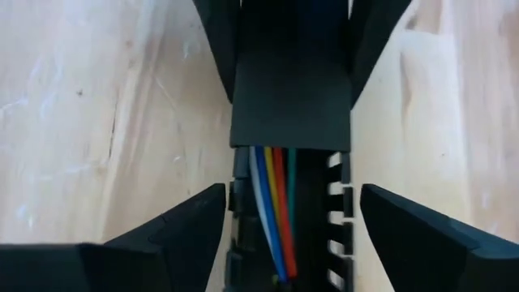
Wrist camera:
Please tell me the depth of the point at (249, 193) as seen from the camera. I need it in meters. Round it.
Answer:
approximately 0.12 m
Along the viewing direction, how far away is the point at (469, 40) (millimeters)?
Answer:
approximately 193 mm
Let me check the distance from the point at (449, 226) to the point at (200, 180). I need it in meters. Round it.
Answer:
approximately 0.12 m
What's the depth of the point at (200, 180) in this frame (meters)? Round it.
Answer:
approximately 0.15 m
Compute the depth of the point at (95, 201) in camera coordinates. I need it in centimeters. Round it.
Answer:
approximately 14 cm
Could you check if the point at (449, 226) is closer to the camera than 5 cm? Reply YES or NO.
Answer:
NO
